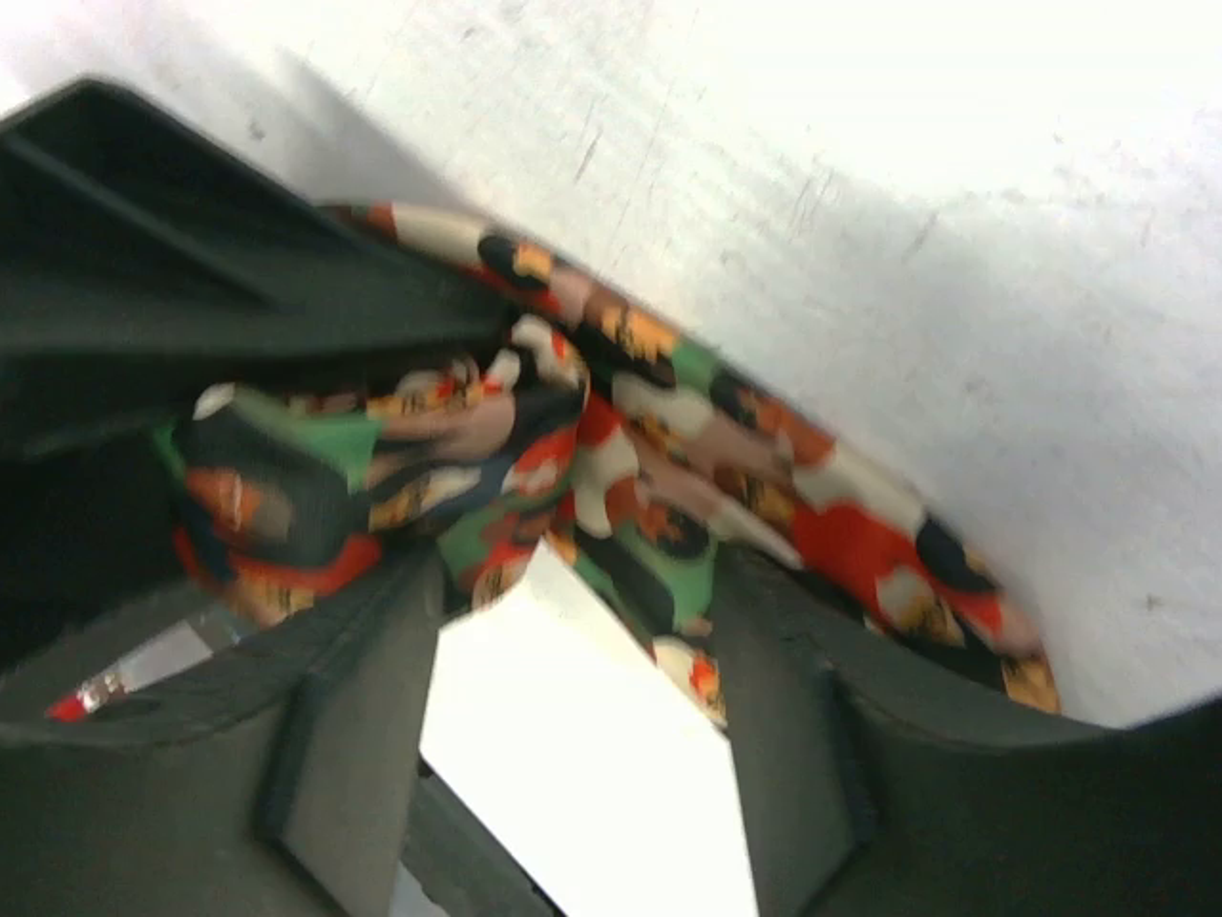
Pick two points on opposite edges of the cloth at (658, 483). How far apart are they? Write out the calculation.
Actual span ≈ 11.5 cm
Edge pixels: (211, 389), (966, 548)
Span in pixels = √((966 - 211)² + (548 - 389)²) = 772 px
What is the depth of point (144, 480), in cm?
15.8
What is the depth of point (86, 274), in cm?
12.8
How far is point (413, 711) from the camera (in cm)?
12.9
